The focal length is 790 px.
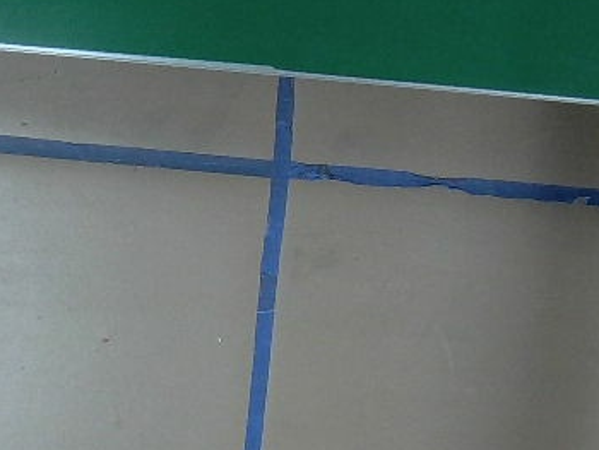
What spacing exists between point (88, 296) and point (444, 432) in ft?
0.764

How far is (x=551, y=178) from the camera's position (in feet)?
1.564

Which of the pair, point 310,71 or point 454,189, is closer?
point 310,71

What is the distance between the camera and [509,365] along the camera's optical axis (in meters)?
0.487

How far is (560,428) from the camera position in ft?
1.621

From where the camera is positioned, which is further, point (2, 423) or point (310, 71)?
point (2, 423)

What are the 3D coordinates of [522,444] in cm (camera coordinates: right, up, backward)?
(13.9, -13.7, -49.3)

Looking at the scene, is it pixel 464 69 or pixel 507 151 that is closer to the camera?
pixel 464 69

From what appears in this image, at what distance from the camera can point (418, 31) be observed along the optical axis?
0.391 m

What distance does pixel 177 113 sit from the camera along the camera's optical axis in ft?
1.492

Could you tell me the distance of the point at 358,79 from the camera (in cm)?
39.2

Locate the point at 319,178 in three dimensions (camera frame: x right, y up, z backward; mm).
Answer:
(11, 27, -465)

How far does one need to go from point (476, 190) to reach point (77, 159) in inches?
9.17

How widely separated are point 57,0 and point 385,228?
21.9 cm

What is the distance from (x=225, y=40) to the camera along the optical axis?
384 mm

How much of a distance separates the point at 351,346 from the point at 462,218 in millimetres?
101

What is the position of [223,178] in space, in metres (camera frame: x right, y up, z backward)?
(-0.044, 0.027, -0.461)

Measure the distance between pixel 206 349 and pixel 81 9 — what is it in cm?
20.6

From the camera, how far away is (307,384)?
1.568ft

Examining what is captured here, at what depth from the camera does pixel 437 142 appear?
46.9cm

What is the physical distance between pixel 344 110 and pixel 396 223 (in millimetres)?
73
